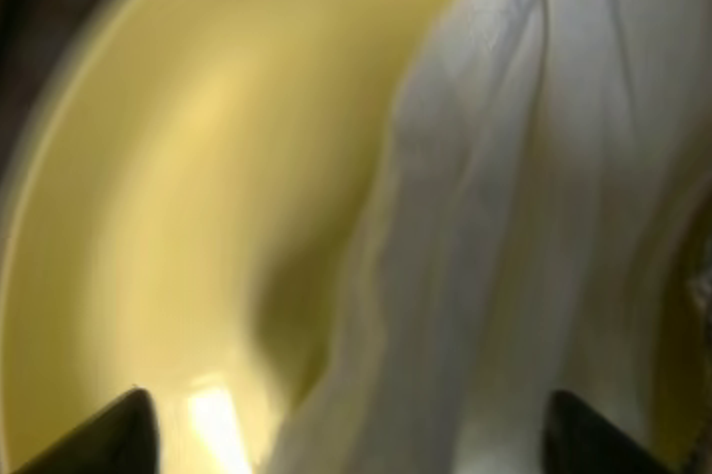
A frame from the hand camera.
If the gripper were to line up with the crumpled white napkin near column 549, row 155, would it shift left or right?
Right
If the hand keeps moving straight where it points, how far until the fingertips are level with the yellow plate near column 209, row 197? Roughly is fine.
4 cm
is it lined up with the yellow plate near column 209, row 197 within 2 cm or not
No
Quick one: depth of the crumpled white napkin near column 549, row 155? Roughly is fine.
9 cm
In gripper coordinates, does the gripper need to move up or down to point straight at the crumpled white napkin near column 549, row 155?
Up
